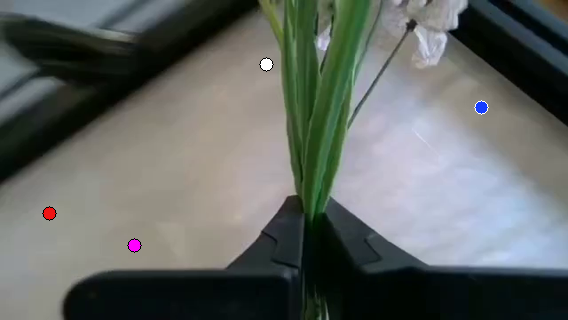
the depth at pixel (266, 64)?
Around 6.6 inches

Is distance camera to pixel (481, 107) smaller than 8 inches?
Yep

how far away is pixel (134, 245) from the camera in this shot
Around 5.9 inches

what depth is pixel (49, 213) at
Around 6.6 inches

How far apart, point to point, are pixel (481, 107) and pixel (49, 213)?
Around 9.4 inches

